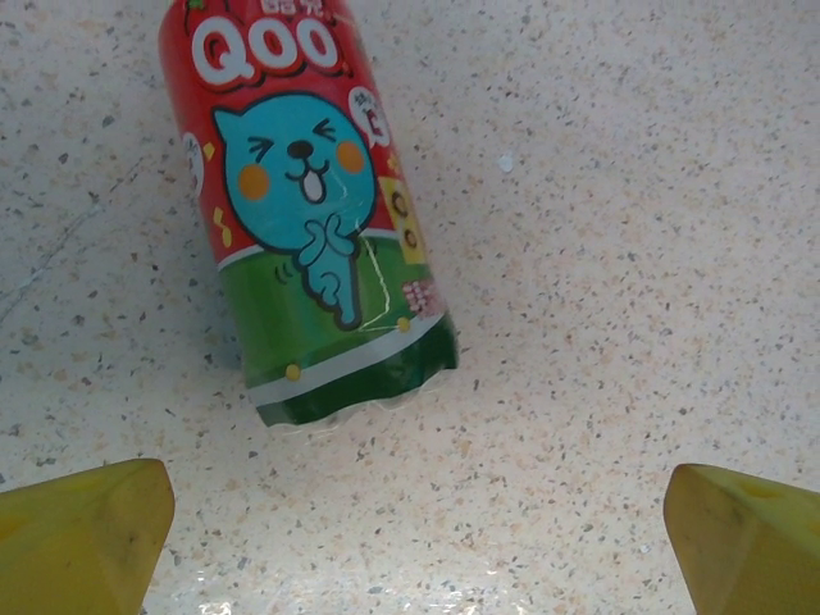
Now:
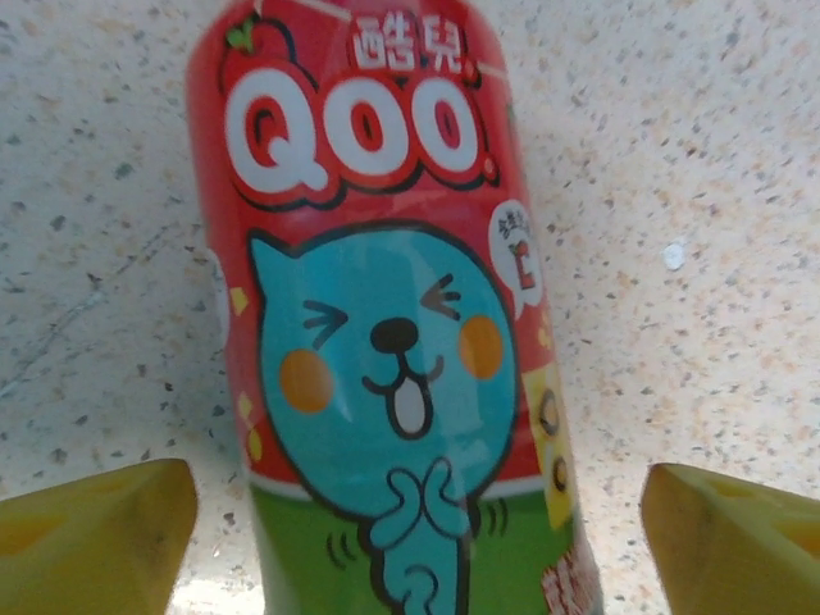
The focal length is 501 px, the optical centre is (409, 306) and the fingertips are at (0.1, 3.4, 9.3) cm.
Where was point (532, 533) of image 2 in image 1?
[393, 261]
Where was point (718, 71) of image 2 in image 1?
[519, 40]
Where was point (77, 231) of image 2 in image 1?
[78, 163]
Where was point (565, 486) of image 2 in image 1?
[415, 247]
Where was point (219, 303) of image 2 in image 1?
[195, 162]
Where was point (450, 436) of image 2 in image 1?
[337, 201]
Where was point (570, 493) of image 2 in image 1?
[420, 254]
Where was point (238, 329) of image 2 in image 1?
[210, 167]
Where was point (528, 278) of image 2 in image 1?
[377, 130]
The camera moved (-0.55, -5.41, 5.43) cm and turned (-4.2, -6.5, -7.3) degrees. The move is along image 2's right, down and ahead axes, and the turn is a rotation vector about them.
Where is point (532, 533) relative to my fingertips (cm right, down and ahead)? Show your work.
Same point in image 1: (393, 261)
Lens distortion: small
Without the rotation = (393, 261) rotated by (4.2, 6.5, 7.3) degrees = (458, 225)
Disparity in y = 225 - 533 = -308 px
Pixels from centre = 225 - 306 = -81 px
Depth = (focal length * move down - pixels from centre * move ahead) / disparity = (501 * (-5.41) - (-81) * 5.43) / (-308) = (-2710.41 - (-439.83)) / (-308) = -2270.58 / (-308) = 7.4 cm
Right of the camera = (x - centre x) * depth / focal length = (532 - 409) * 7.4 / 501 = 1.8 cm
Down from the camera = (y - centre y) * depth / focal length = (533 - 306) * 7.4 / 501 = 3.4 cm
From the fingertips = (right, down, depth) - fingertips = (1.8, 3.4, 7.4) - (0.1, 3.4, 9.3) = (1.7, 0.0, -1.9) cm
Between the fingers? yes
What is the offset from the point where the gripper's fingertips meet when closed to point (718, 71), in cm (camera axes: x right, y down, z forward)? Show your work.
Same point in image 1: (519, 40)
Lens distortion: small
Without the rotation = (519, 40) rotated by (4.2, 6.5, 7.3) degrees = (625, 1)
Disparity in x = 625 - 718 = -93 px
Pixels from centre = 625 - 409 = 216 px
Depth = (focal length * move right - pixels from centre * move ahead) / disparity = (501 * (-0.55) - 216 * 5.43) / (-93) = (-275.55 - 1172.88) / (-93) = -1448.43 / (-93) = 15.6 cm
Right of the camera: about 9.7 cm
Down from the camera: about -7.5 cm
From the fingertips = (right, down, depth) - fingertips = (9.7, -7.5, 15.6) - (0.1, 3.4, 9.3) = (9.6, -10.9, 6.3) cm
Between the fingers? no
